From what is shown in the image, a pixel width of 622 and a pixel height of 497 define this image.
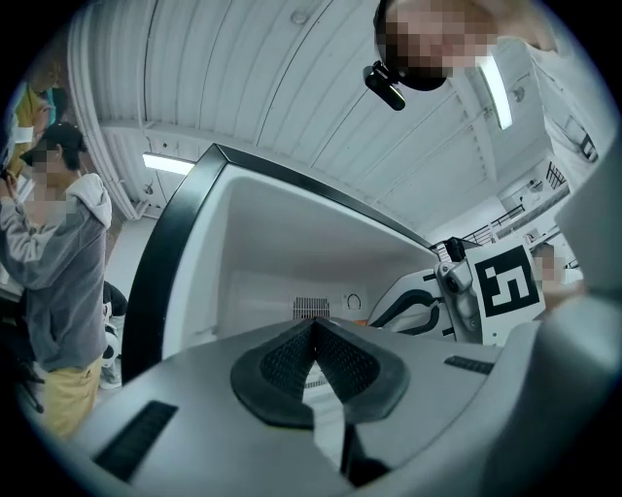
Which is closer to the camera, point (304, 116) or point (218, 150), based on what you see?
point (218, 150)

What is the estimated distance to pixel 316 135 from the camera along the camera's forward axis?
1410 millimetres

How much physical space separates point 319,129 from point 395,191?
1.559 m

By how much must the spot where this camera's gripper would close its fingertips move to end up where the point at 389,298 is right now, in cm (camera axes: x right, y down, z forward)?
(8.9, 1.0, 5.7)

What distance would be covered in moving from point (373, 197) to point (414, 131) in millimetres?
1181

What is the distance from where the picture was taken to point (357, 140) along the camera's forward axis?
1.449m

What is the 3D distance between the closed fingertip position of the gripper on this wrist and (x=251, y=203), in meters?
0.110

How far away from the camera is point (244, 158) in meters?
0.103

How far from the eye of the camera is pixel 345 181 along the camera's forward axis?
6.556ft

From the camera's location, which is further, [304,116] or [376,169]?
[376,169]

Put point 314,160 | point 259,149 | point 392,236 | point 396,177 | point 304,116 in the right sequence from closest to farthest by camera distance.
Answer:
point 392,236 → point 304,116 → point 259,149 → point 314,160 → point 396,177

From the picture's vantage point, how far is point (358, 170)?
72.20 inches

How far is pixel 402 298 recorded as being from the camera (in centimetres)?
15.8

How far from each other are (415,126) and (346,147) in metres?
0.884

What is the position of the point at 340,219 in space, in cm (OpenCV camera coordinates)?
(2.9, -2.9, 14.8)

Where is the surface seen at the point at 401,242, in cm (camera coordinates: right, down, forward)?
(12.8, -0.9, 19.2)

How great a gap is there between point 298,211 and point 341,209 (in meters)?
0.042

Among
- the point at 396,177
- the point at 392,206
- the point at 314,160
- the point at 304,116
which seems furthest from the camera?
the point at 392,206

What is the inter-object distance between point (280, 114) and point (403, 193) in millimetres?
2174

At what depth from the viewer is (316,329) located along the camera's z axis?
0.098 m

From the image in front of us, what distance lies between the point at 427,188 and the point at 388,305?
9.364ft

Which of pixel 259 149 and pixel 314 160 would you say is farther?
pixel 314 160

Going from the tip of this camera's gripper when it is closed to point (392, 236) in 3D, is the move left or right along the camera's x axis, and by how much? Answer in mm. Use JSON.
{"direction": "right", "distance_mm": 98}

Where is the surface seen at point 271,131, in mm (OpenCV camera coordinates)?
(-448, -1290, 1336)

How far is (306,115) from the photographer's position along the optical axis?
3.941ft

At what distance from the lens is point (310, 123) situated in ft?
4.225

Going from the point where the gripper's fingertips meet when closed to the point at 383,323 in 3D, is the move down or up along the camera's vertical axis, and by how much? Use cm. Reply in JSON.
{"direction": "down", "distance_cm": 4.2}
